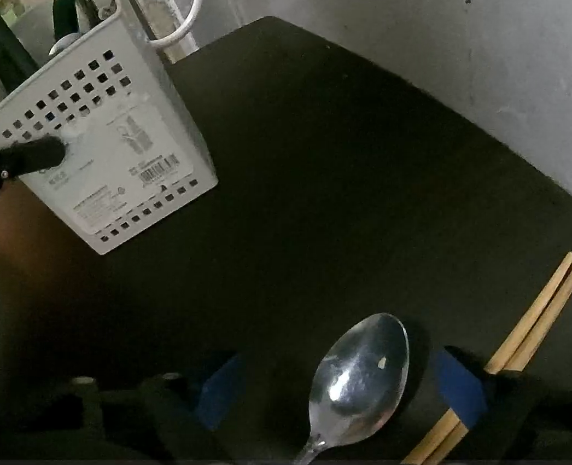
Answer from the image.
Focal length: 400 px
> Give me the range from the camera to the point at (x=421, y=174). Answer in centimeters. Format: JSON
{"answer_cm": 22}
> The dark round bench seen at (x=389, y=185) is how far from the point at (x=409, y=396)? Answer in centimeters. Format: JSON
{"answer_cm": 12}
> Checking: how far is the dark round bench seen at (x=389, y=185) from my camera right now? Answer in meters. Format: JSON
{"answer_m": 0.22}
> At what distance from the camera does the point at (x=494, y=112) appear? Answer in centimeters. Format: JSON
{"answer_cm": 21}
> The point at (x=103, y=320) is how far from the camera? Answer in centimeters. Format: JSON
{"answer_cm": 24}
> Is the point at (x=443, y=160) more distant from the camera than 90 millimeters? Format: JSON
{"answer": true}
